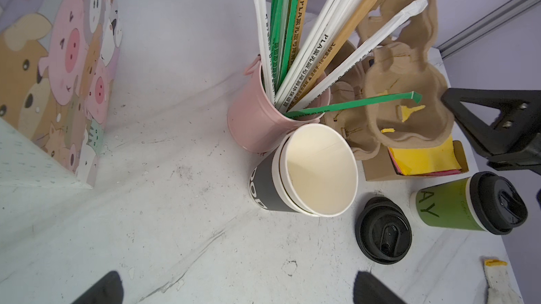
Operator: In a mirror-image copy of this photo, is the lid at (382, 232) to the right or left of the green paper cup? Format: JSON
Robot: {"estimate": "right"}
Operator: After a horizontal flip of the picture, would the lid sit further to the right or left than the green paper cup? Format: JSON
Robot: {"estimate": "right"}
